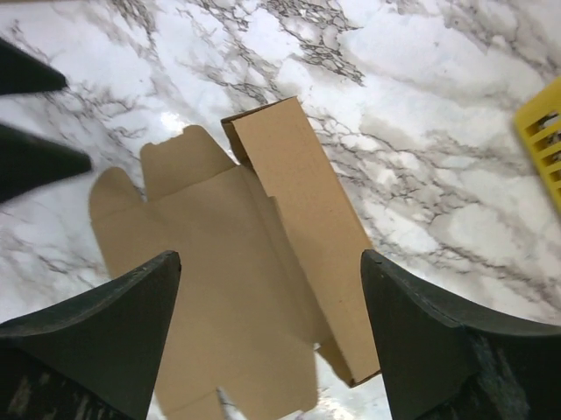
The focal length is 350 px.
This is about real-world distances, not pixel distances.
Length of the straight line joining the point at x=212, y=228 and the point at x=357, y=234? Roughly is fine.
146mm
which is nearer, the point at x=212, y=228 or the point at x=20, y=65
the point at x=20, y=65
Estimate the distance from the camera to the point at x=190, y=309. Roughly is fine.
302mm
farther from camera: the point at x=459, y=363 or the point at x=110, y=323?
the point at x=110, y=323
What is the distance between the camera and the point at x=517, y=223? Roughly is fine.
304mm
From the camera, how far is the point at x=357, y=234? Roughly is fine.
211mm
